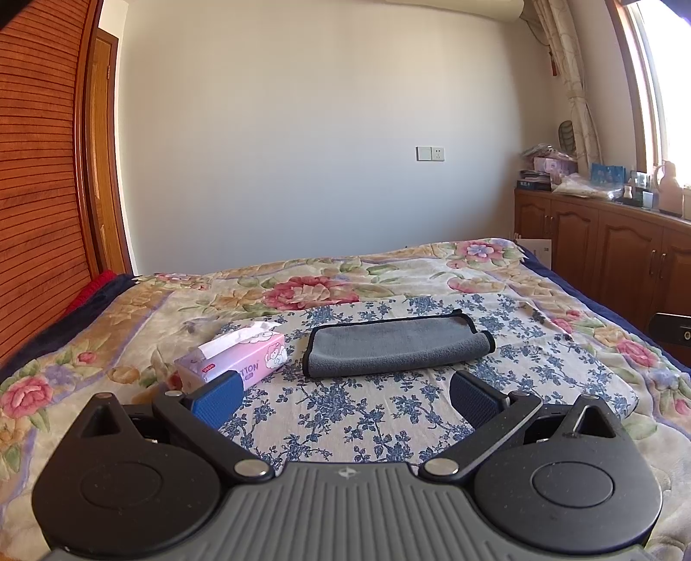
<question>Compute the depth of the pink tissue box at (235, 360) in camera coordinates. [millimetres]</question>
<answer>425 mm.</answer>
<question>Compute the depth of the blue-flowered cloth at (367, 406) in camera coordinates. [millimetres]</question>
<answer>404 mm.</answer>
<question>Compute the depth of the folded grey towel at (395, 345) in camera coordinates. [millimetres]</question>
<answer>536 mm.</answer>
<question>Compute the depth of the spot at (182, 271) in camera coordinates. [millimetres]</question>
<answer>1872 mm.</answer>
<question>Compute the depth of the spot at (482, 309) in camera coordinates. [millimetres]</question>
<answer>668 mm.</answer>
